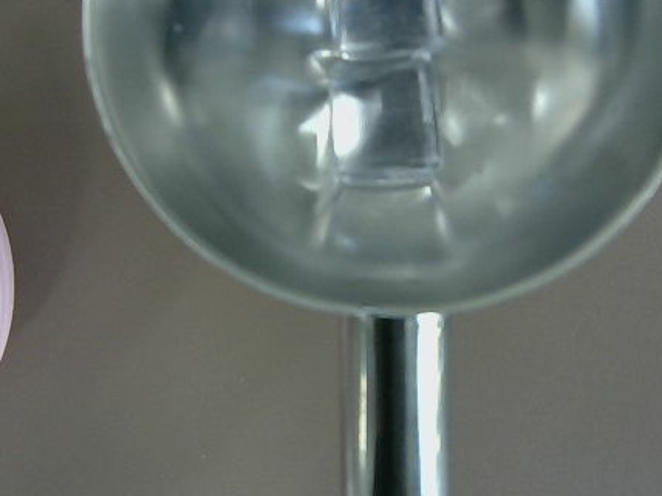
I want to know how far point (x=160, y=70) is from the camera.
11.0 centimetres

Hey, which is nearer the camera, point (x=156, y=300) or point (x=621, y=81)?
point (x=621, y=81)

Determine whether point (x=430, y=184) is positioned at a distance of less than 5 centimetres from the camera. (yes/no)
no

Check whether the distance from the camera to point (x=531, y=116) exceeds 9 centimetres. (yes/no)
yes

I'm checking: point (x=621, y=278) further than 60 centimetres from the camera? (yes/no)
no

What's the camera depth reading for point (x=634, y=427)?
33.2 centimetres

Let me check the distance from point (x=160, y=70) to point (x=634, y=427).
29.7 centimetres

